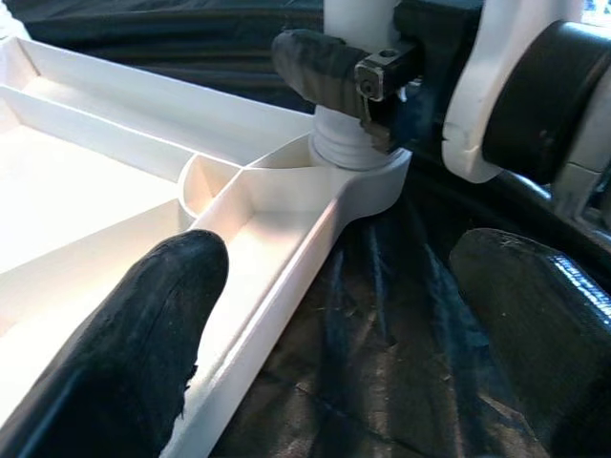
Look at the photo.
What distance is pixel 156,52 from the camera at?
28.3 centimetres.
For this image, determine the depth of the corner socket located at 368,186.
16.9 centimetres.
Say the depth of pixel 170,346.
6.7 centimetres.
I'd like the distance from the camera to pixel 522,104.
10.4 centimetres.
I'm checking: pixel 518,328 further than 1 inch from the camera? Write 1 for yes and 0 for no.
1
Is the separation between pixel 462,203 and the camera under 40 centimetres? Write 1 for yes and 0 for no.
1
